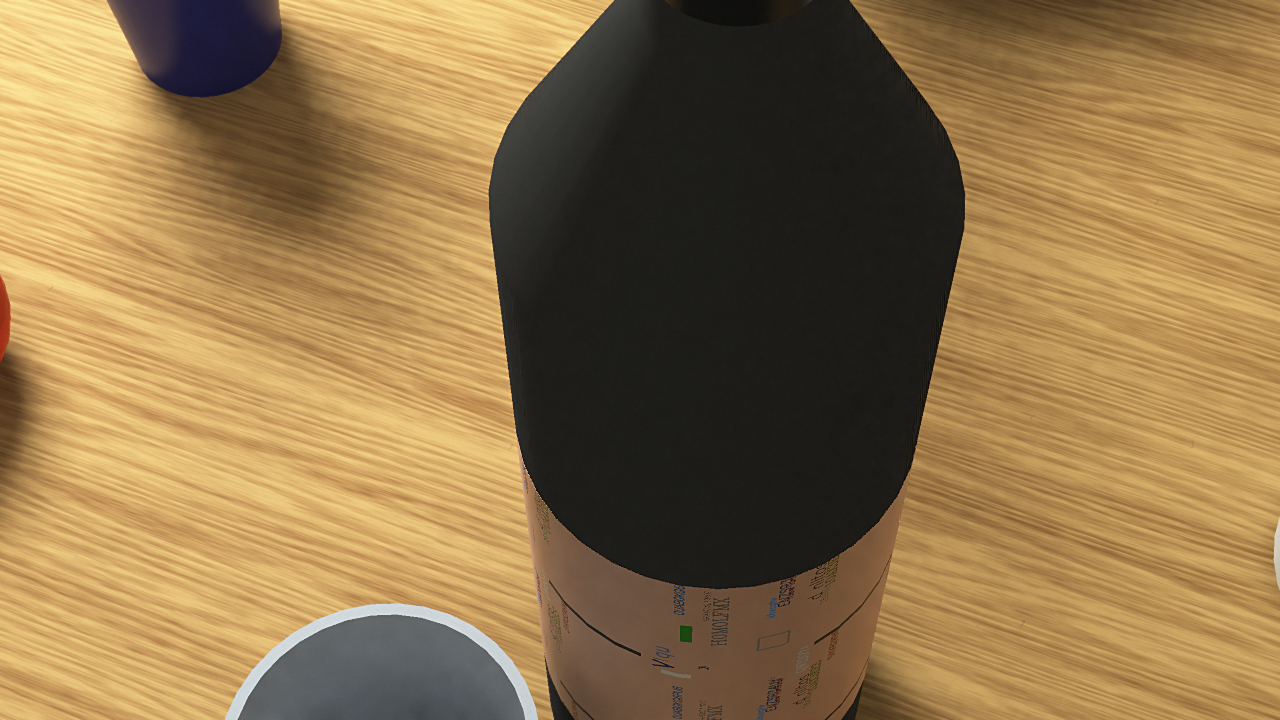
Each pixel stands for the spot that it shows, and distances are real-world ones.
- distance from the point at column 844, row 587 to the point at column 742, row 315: 114 mm.
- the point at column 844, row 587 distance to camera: 430 mm.
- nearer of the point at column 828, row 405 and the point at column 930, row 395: The point at column 828, row 405.
